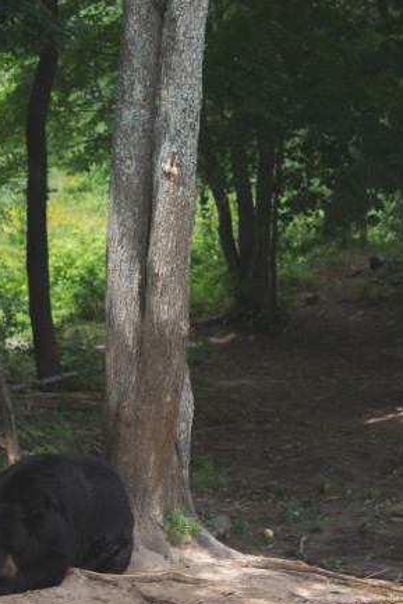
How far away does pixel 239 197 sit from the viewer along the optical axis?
21.3 m

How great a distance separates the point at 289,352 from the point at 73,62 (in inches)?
277

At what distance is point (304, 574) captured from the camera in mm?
7285

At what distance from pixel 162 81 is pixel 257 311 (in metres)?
15.2

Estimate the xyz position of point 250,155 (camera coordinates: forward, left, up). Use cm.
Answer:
(1861, -88, 266)

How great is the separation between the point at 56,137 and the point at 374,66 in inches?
323

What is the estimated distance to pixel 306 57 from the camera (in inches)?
597

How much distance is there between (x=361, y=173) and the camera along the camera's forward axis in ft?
42.8

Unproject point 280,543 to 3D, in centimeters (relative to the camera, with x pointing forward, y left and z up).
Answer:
(937, -72, -220)

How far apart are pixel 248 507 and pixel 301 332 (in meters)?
11.3

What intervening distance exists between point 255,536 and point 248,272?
13311mm

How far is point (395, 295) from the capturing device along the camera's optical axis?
22545mm

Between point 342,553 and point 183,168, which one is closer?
point 183,168

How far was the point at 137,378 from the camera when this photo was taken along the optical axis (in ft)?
23.8

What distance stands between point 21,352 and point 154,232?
40.4 ft

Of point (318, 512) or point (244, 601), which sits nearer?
point (244, 601)

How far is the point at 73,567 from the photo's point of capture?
635 centimetres

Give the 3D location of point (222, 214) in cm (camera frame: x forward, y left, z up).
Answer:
(2189, -44, 188)

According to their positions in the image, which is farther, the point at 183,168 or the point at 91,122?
the point at 91,122

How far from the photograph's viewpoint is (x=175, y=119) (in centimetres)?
713

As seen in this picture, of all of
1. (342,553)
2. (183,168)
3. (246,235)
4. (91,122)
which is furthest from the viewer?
(246,235)

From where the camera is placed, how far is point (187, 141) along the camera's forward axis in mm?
7142

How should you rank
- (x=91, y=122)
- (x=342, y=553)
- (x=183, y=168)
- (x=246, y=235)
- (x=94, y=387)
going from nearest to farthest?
(x=183, y=168) < (x=342, y=553) < (x=94, y=387) < (x=91, y=122) < (x=246, y=235)
